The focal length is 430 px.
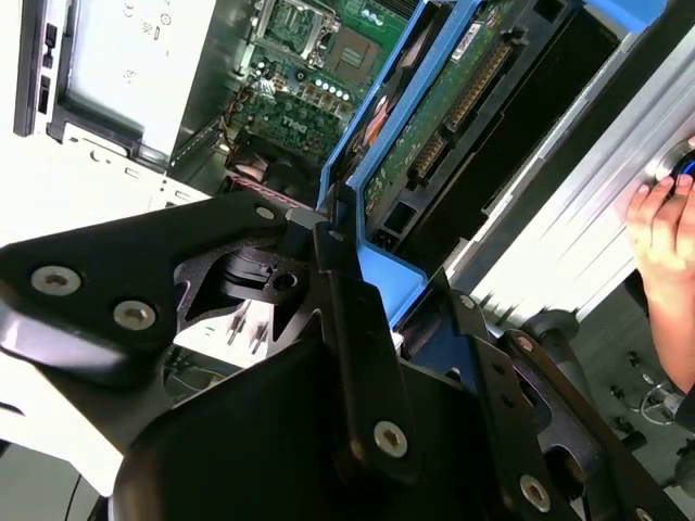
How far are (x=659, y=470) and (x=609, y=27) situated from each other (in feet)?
8.54

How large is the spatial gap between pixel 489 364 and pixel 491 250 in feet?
0.82

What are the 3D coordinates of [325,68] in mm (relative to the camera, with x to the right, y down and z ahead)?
(-20, -182, 410)

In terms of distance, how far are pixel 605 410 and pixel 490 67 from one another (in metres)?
2.23

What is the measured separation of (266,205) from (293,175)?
267 millimetres

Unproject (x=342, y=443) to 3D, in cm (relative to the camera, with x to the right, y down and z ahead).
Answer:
(-0.1, 2.8, 6.5)

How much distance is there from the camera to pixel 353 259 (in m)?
0.11

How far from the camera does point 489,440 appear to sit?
7.7cm

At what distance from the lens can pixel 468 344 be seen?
105 millimetres

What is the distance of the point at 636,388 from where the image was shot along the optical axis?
5.838ft

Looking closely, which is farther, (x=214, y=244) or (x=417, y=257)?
(x=417, y=257)

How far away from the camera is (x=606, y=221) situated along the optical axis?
1.670ft

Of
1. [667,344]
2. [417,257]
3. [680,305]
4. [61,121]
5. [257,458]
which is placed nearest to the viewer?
[257,458]

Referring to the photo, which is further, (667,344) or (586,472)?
(667,344)

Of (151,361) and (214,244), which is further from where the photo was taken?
(214,244)

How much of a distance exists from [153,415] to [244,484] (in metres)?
0.02

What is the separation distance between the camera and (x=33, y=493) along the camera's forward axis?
130.0cm

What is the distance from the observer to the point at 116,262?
7.6 centimetres

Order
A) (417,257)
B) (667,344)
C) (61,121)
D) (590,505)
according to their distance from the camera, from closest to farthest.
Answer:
(590,505) < (417,257) < (61,121) < (667,344)

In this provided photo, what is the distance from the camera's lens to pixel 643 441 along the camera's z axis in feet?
6.17

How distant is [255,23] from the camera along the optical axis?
36.8 centimetres

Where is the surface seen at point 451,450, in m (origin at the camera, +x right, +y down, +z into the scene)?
(0.019, 0.035, 0.078)

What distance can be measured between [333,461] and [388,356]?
0.02 meters
